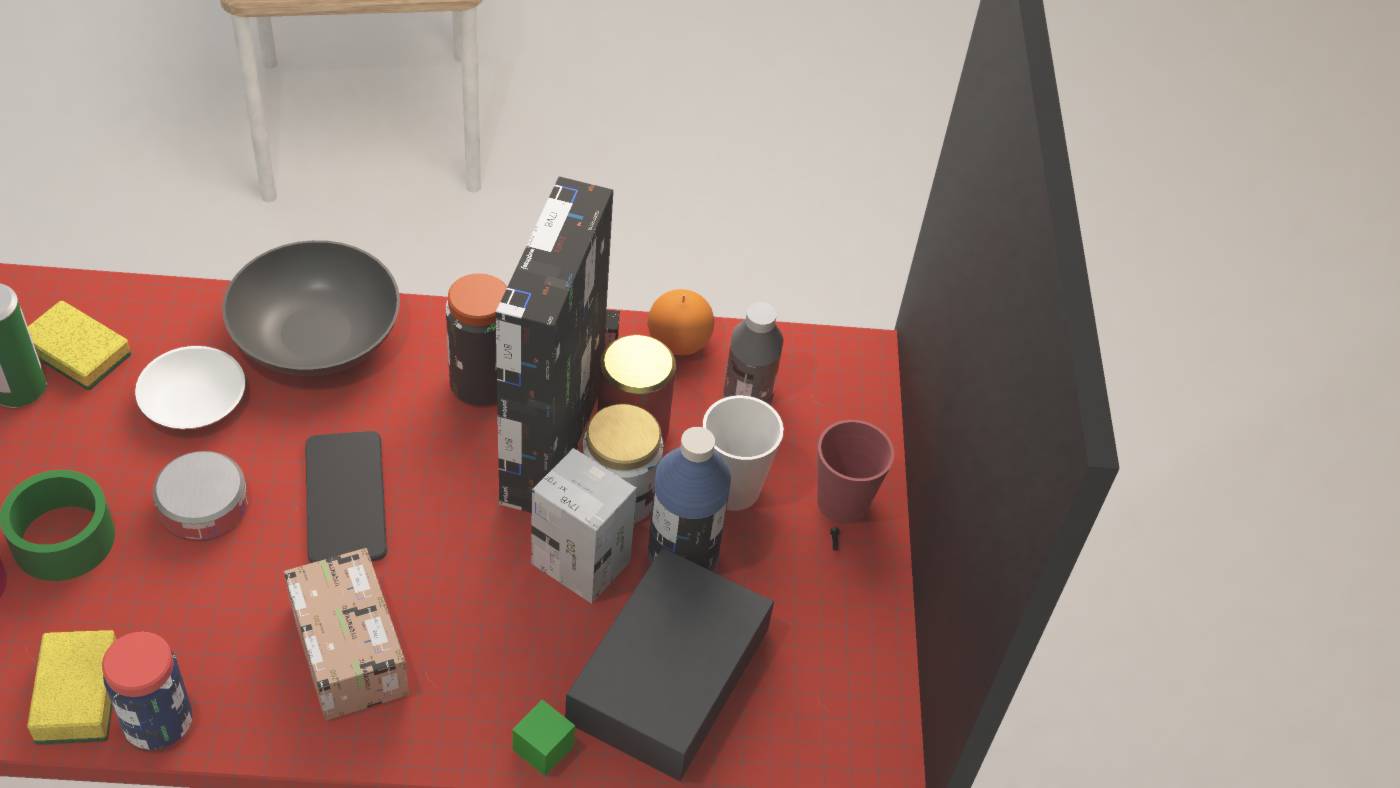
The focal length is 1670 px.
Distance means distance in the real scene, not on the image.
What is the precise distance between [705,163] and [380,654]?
1966mm

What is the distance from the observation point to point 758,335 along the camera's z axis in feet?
5.47

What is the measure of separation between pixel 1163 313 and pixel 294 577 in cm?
206.4

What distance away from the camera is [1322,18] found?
3.75 meters

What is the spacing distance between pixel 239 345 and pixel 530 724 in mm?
513

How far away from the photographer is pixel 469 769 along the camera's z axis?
4.812ft

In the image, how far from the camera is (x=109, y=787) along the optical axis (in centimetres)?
237.4

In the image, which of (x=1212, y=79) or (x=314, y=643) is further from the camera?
(x=1212, y=79)

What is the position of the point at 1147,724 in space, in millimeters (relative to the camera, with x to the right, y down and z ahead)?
(689, 509, 2576)

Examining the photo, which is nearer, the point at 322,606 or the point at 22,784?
the point at 322,606

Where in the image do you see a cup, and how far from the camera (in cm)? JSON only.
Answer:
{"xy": [851, 459], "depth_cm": 167.1}

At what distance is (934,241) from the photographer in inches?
64.73

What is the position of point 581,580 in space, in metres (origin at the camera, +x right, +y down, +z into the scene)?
(-0.111, 0.174, 1.565)

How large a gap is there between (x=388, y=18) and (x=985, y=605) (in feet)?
8.28

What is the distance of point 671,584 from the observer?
154.3 cm

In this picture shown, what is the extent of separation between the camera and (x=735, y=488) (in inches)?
64.05

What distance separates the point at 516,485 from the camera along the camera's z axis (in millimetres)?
1613

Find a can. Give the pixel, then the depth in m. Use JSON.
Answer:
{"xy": [638, 377], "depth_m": 1.619}

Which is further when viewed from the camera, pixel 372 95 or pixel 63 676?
pixel 372 95
